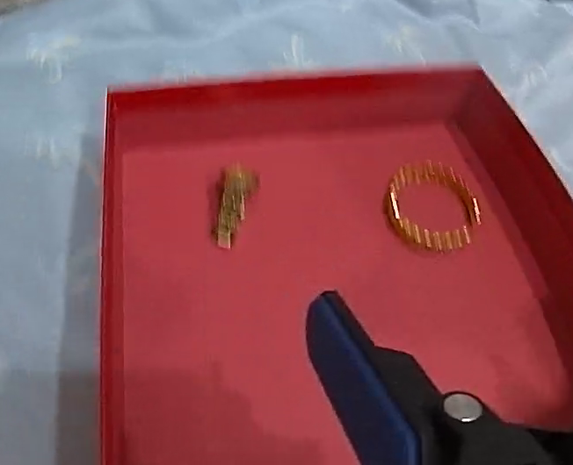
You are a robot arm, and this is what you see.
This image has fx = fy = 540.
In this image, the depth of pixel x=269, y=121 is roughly 12.7 inches.
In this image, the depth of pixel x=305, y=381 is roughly 9.5 inches.
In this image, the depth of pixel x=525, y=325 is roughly 10.7 inches.
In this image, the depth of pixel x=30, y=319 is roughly 9.4 inches.
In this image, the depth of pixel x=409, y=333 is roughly 10.4 inches.
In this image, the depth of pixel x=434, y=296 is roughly 11.0 inches.
